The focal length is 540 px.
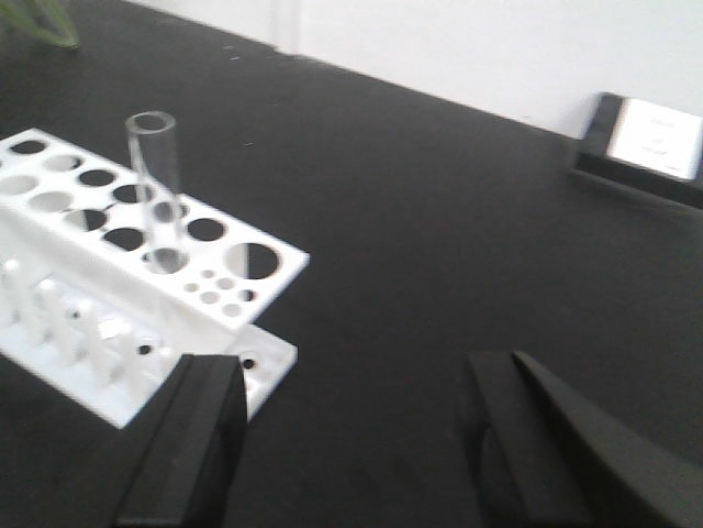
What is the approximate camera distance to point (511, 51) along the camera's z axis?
2.286ft

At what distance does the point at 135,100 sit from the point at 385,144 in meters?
0.293

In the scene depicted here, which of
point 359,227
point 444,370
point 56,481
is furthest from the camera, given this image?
point 359,227

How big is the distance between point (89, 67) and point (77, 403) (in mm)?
508

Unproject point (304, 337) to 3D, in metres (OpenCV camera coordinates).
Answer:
(-0.036, 0.066, 0.389)

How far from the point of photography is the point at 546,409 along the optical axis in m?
0.095

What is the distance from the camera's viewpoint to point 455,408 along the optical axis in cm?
35.9

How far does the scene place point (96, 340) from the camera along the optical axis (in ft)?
0.992

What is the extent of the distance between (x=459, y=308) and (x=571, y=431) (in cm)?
35.4

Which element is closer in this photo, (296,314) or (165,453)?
(165,453)

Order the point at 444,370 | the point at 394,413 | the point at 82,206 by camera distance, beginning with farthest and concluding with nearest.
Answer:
1. the point at 444,370
2. the point at 394,413
3. the point at 82,206

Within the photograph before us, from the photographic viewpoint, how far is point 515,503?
3.06 inches

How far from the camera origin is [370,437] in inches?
13.16

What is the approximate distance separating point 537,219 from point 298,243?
0.251 metres

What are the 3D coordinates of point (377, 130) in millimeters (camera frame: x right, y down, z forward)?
(28, -141, 661)

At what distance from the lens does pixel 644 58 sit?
639 millimetres

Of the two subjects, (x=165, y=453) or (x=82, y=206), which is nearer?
(x=165, y=453)

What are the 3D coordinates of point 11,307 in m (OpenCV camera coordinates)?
(-0.227, 0.041, 0.359)

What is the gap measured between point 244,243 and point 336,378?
0.116 meters

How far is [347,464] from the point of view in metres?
0.318

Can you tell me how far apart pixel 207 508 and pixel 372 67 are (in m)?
0.766

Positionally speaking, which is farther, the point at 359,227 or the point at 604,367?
the point at 359,227

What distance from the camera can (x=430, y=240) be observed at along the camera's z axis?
500mm
